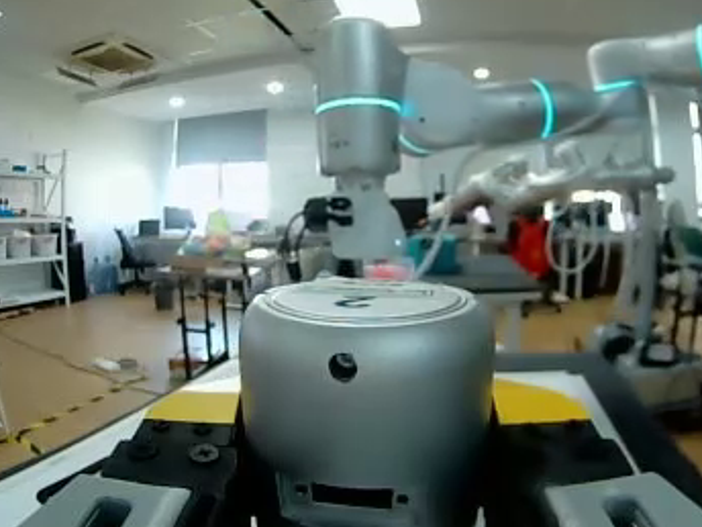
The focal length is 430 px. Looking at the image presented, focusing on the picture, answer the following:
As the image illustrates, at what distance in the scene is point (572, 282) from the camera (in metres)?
4.420

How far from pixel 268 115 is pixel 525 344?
4.043 meters

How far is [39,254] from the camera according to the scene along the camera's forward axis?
385.4 centimetres

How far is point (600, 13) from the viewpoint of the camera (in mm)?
2630

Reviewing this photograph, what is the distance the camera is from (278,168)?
5.209m

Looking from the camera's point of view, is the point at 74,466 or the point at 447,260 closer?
the point at 74,466

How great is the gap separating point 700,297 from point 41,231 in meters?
6.064

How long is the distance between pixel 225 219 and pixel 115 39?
2288 mm

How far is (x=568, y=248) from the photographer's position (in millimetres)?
4546

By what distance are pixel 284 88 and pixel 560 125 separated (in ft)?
14.820

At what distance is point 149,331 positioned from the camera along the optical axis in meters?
3.525

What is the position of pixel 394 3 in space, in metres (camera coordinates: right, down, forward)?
(0.313, -1.927, 2.791)

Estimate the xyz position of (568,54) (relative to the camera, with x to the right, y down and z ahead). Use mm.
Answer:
(2077, -1937, 3385)

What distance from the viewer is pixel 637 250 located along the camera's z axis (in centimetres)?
185.9

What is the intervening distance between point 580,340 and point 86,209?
548.7cm

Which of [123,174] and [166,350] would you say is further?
[123,174]

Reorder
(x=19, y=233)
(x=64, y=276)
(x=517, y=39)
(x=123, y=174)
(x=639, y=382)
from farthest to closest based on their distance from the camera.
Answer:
(x=123, y=174) > (x=64, y=276) > (x=19, y=233) > (x=517, y=39) > (x=639, y=382)

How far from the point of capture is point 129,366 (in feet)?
8.742

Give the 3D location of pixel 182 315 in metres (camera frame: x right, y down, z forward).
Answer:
(-0.930, 0.310, 2.271)

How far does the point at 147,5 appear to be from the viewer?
2579 mm

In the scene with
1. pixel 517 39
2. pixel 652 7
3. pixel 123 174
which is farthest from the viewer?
pixel 123 174

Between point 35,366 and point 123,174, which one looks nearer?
point 35,366

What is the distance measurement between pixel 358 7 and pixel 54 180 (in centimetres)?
398.7
